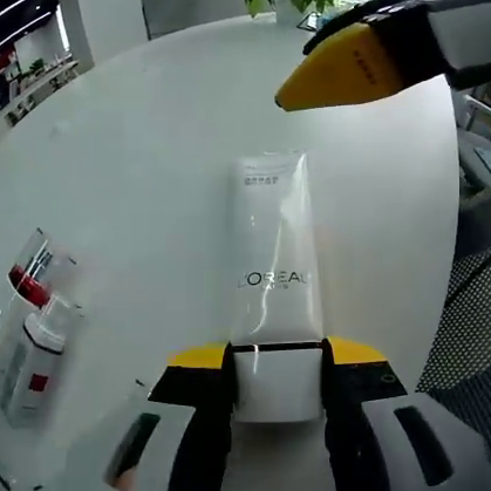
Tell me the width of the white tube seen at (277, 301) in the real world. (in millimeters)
43
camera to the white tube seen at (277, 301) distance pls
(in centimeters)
11.6
